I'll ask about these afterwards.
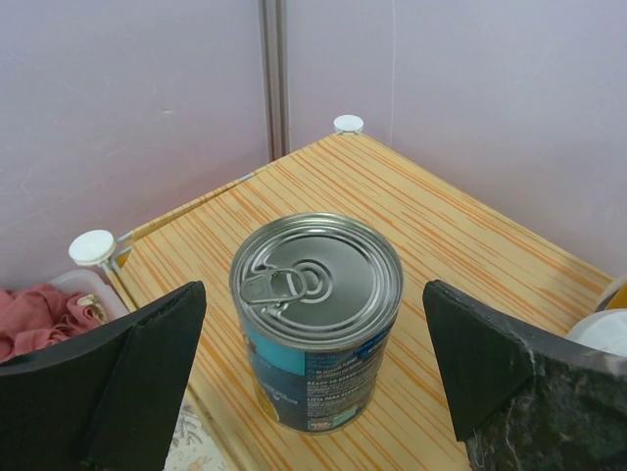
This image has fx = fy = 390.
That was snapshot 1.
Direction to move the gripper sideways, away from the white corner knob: right.
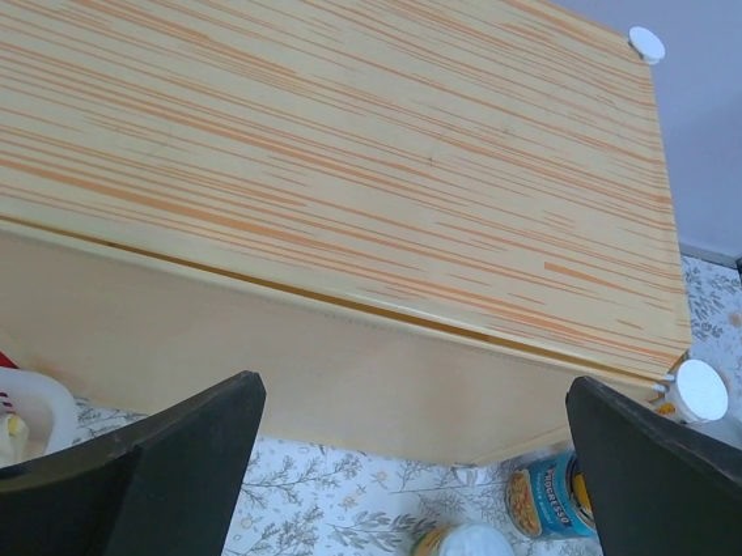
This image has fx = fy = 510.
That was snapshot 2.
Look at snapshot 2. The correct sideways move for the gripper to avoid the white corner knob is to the left.
